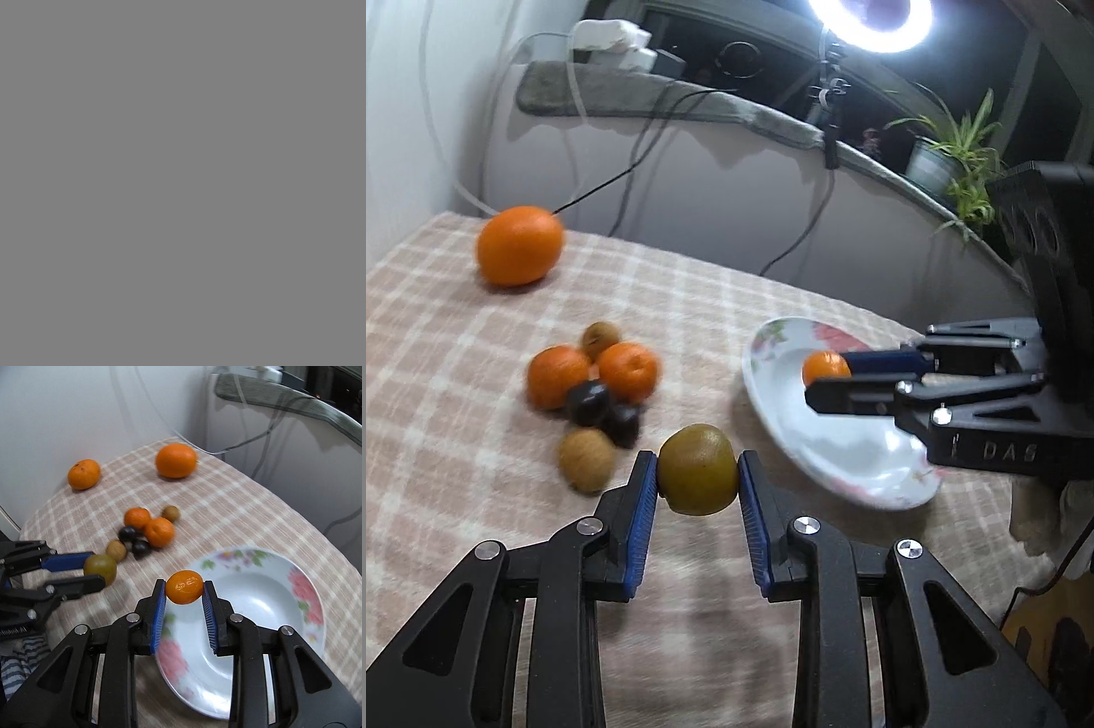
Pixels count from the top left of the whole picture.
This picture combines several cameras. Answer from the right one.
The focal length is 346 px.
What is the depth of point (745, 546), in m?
0.16
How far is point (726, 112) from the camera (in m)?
0.36
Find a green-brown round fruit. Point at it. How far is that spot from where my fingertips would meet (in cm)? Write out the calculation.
Where the fingertips would meet: pixel (697, 462), depth: about 13.1 cm
Green-brown round fruit: pixel (698, 468), depth: about 11.3 cm
Forward = object depth - fingertip depth = 11.3 - 13.1 = -1.8 cm
Right of the fingertips: about 0.0 cm
Down from the fingertips: about -0.3 cm
Straight-line distance = sqrt(forward^2 + right^2 + down^2) = sqrt((-1.8)^2 + 0.0^2 + (-0.3)^2) = 1.8 cm
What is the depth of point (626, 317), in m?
0.26
